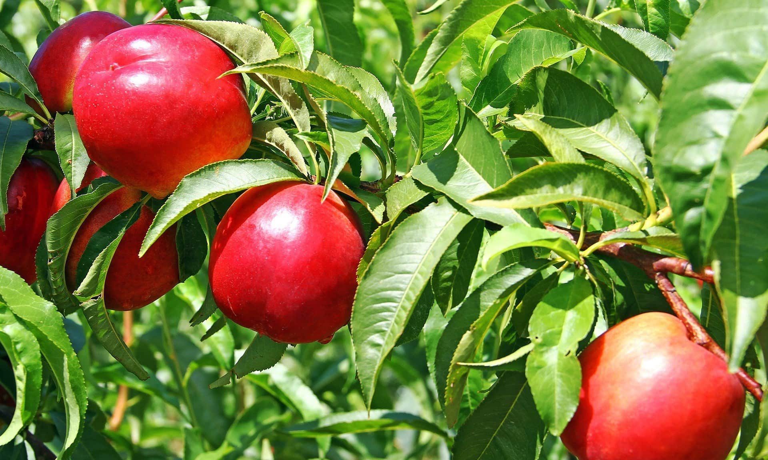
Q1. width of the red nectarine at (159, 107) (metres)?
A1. Roughly 0.071 m.

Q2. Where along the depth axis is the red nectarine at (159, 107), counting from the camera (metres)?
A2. About 0.444 m from the camera.

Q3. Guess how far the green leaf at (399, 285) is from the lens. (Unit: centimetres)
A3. The depth is 41.8 cm.

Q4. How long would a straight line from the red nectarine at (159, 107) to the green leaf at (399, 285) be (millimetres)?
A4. Close to 127 mm.

